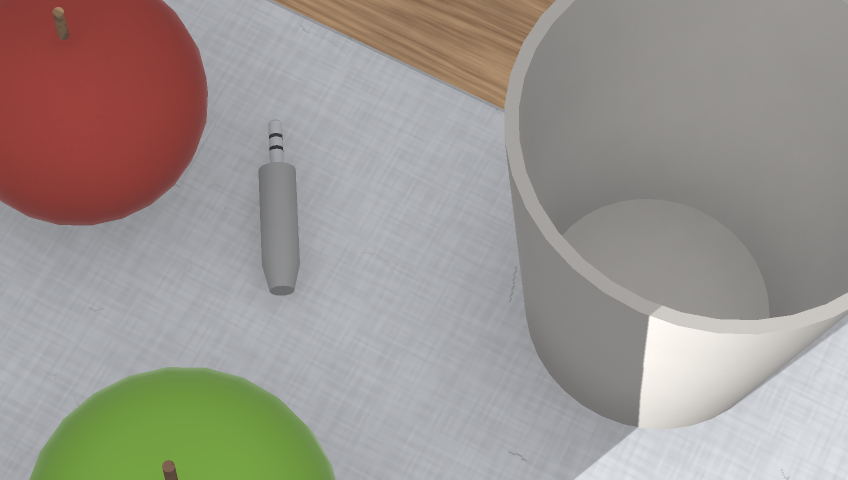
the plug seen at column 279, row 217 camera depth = 46.9 cm.
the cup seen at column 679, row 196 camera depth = 48.0 cm.
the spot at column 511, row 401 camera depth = 46.1 cm.
